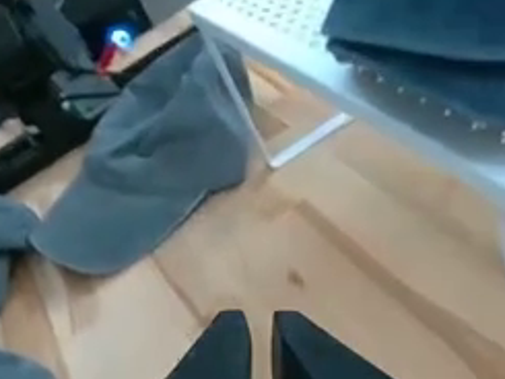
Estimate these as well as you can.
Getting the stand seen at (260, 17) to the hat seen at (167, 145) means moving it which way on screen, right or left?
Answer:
Left
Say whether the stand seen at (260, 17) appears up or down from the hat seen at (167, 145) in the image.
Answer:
Up
